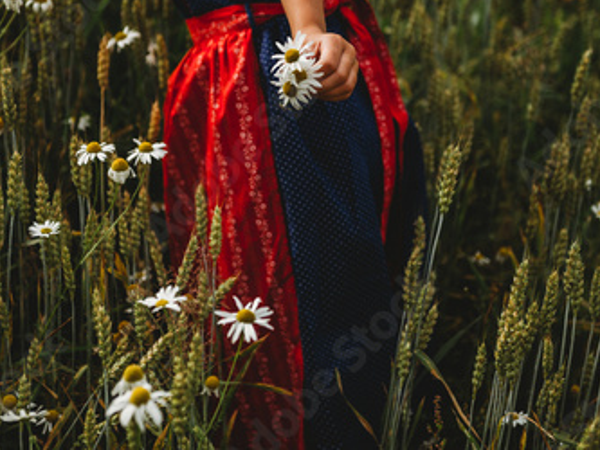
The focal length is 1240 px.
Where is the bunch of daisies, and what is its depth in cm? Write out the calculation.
Pixel: (296, 72)
Endpoints: (296, 35), (296, 108)
Apparent span = 108 - 35 = 73 px
True span: about 6.0 cm
Depth = focal length * true span / apparent span = 1240 * 6.0 / 73 = 101.9 cm
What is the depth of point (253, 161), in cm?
111.6
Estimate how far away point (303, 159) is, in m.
1.114
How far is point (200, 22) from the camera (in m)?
1.178
